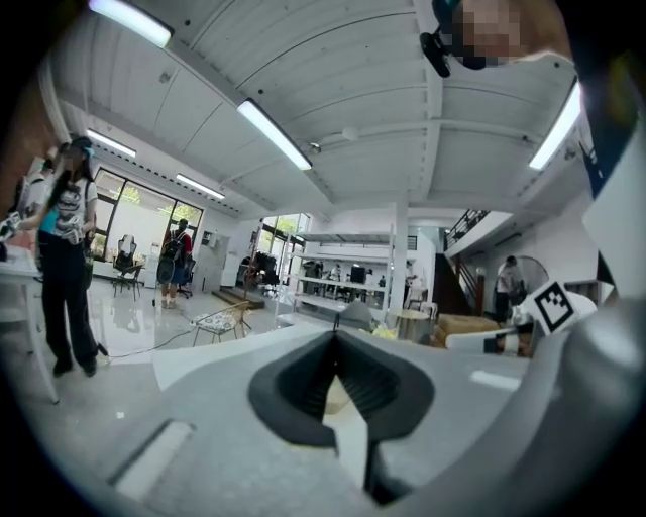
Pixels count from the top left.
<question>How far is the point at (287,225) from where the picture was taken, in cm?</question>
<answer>It's roughly 550.6 cm from the lens.</answer>
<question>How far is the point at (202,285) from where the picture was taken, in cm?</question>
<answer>It's roughly 358.8 cm from the lens.</answer>
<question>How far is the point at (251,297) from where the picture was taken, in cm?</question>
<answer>It's roughly 377.4 cm from the lens.</answer>
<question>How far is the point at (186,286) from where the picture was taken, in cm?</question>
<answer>It's roughly 302.8 cm from the lens.</answer>
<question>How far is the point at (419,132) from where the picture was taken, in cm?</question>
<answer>It's roughly 140.7 cm from the lens.</answer>
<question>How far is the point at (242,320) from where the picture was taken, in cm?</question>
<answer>It's roughly 211.3 cm from the lens.</answer>
